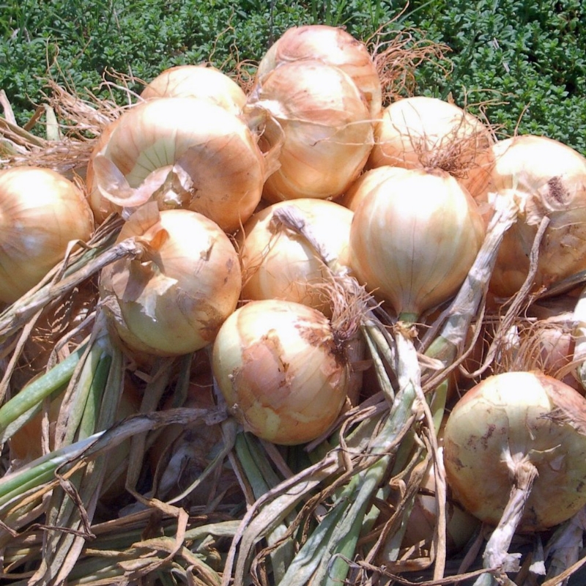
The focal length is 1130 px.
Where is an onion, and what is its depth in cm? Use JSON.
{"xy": [182, 160], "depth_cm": 65.4}
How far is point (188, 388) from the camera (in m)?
0.69
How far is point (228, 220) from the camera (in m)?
0.69
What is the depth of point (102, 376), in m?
0.66
